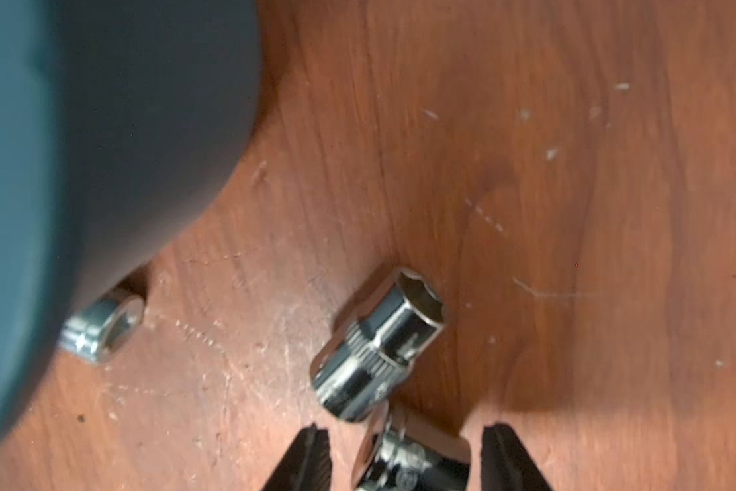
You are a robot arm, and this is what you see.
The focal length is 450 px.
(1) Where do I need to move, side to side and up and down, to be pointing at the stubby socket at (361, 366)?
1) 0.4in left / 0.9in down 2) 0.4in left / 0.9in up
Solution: 2
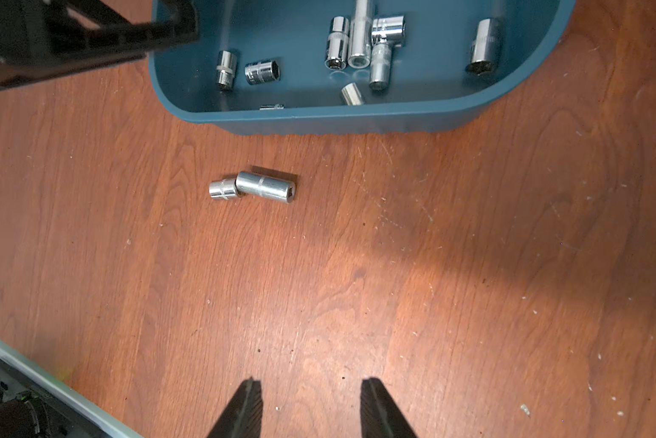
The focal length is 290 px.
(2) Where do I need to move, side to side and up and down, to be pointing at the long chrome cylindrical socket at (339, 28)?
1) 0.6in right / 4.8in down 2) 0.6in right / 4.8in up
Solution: 2
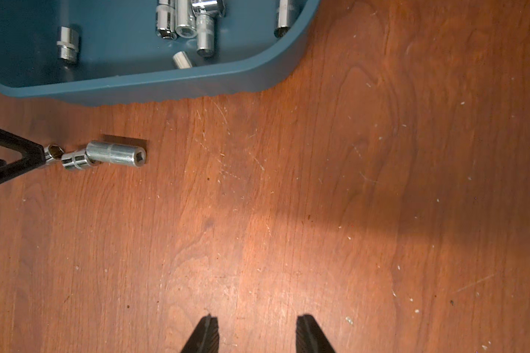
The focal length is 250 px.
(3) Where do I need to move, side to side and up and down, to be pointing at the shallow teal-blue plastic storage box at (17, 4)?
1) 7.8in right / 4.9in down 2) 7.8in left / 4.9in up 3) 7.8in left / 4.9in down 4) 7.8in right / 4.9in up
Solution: 2
